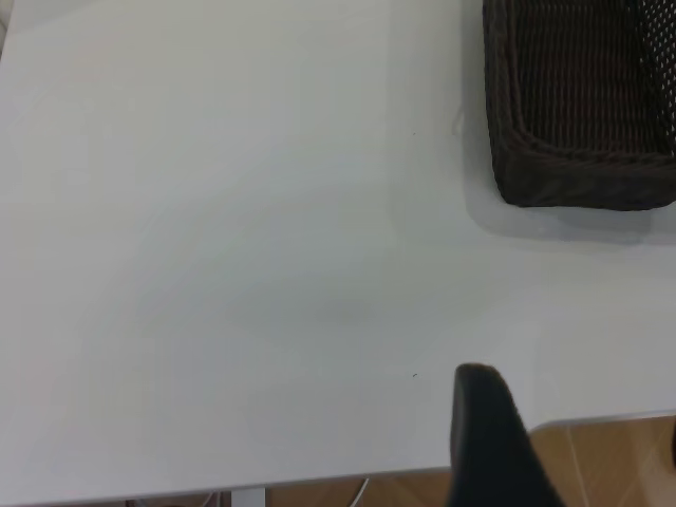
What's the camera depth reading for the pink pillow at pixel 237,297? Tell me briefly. I can't spot any pink pillow.
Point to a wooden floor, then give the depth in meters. 602,465, 1.253 m
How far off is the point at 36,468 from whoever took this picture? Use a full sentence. From the viewpoint of this photo, the point at 36,468 is 0.456 m away.
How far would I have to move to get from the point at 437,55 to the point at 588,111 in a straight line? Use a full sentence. The 3D distance between the point at 437,55 and the point at 588,111 comes to 0.150 m.
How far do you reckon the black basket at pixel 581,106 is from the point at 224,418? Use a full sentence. The real-world distance between the black basket at pixel 581,106 and the point at 224,418 is approximately 0.391 m.
